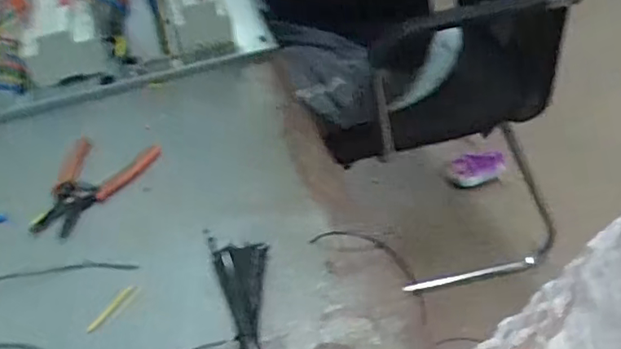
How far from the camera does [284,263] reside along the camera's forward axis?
53.3cm

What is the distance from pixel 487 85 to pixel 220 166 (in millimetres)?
691

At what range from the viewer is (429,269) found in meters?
1.277

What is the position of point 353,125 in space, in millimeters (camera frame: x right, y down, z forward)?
(72, -82, 979)

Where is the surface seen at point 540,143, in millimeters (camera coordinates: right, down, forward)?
(474, -63, 1196)

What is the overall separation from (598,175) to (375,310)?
986mm

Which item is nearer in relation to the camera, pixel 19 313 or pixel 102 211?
pixel 19 313

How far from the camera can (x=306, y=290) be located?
1.670 ft

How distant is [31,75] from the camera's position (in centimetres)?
78.2

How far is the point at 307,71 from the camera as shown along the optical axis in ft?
3.010

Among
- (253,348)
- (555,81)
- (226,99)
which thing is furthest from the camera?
(555,81)

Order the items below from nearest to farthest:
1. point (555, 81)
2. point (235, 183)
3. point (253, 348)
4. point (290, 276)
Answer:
point (253, 348), point (290, 276), point (235, 183), point (555, 81)

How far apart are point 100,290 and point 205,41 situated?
41.8cm

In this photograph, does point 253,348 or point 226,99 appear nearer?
point 253,348

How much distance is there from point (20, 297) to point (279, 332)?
9.94 inches

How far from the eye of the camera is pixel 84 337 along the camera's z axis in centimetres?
49.5

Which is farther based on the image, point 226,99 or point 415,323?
point 226,99

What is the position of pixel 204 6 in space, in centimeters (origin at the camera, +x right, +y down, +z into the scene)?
(-14.6, -23.2, 80.6)

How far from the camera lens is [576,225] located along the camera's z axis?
1331mm

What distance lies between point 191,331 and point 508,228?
36.85 inches

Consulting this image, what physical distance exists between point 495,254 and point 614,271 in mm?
1111

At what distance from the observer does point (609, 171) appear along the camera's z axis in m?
1.280

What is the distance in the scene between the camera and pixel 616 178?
1.288m
